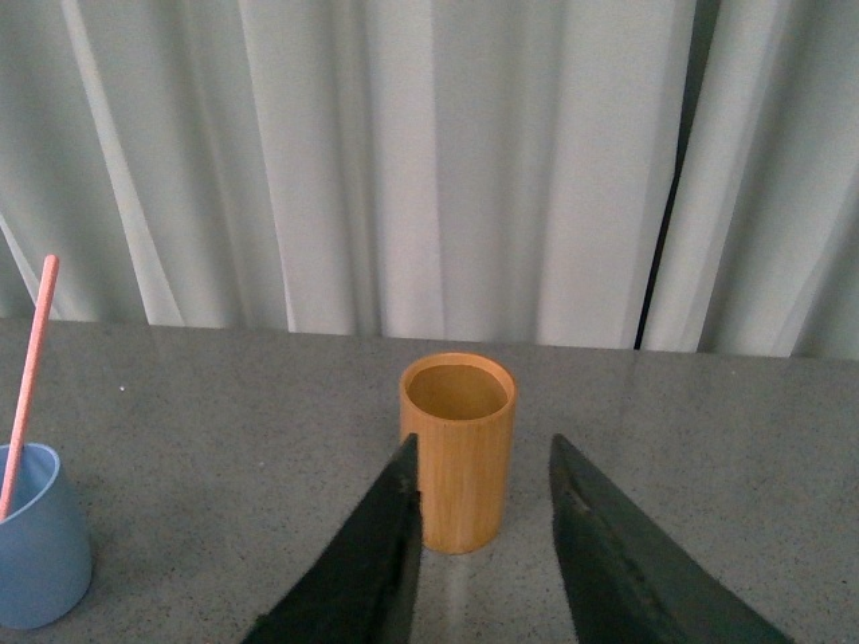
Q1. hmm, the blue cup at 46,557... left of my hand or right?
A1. left

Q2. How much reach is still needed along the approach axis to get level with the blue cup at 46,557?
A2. 139 mm

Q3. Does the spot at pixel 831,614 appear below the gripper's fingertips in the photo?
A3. yes

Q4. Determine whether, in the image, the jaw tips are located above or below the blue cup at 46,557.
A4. above

